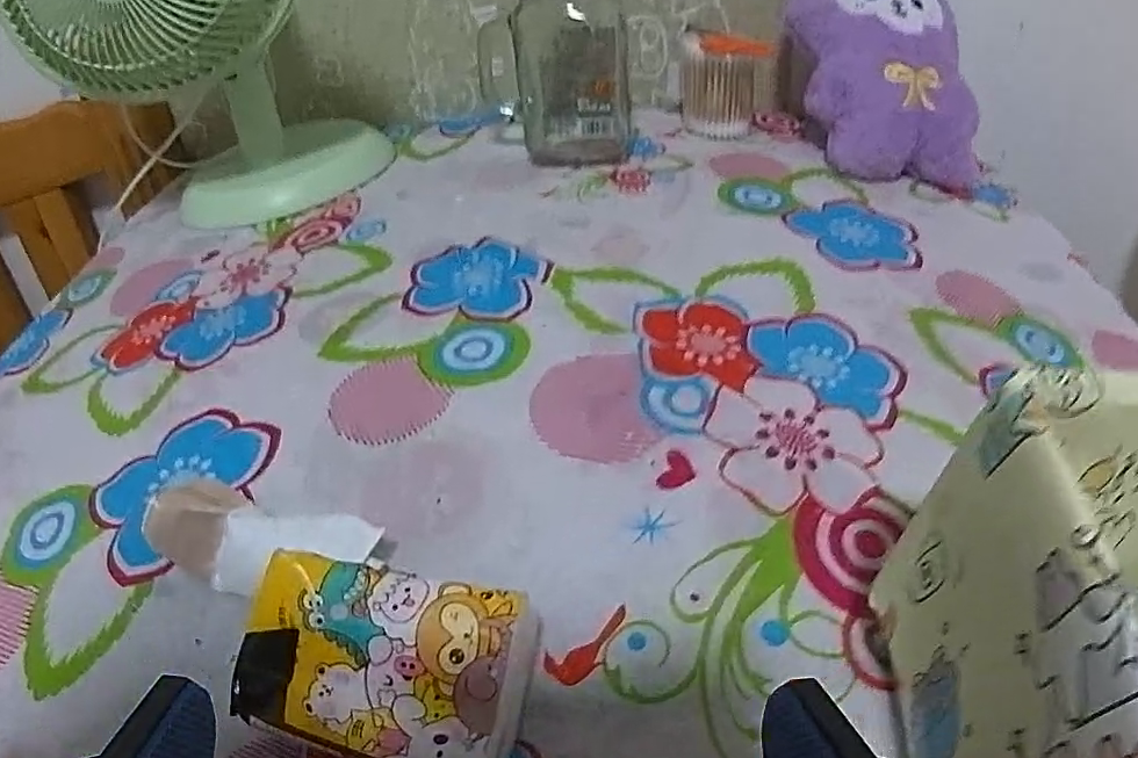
If the yellow cartoon-print tissue pack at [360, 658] and the purple plush toy swapped places, which one would move leftward in the picture, the yellow cartoon-print tissue pack or the purple plush toy?
(A) the yellow cartoon-print tissue pack
(B) the purple plush toy
Answer: B
If a loop walks image rows from top to bottom, which of the purple plush toy or the yellow cartoon-print tissue pack does it hit first?
(A) the yellow cartoon-print tissue pack
(B) the purple plush toy
Answer: B
If I pad the canvas so the purple plush toy ends up centred, which side needs the extra padding, left or right?
(A) left
(B) right
Answer: B
With +z pointing forward from the camera, does the yellow cartoon-print tissue pack have the greater z coordinate compared with the purple plush toy?
(A) no
(B) yes
Answer: A
To centre the yellow cartoon-print tissue pack in the frame, would a left or right pan of the camera help?
(A) right
(B) left
Answer: B
